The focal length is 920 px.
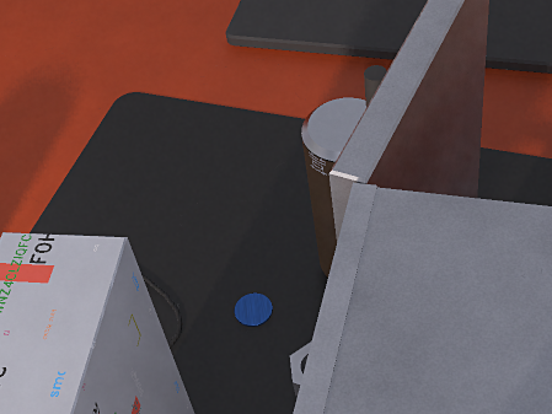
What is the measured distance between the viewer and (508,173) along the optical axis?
0.678 meters

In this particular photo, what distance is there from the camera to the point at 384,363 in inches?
10.64

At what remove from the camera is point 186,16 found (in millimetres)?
846

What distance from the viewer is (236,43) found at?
0.805 m

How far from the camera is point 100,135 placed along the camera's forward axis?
2.479 feet

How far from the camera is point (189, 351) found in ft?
2.008

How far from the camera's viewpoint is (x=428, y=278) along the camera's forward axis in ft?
0.942

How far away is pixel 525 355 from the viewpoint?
0.874ft
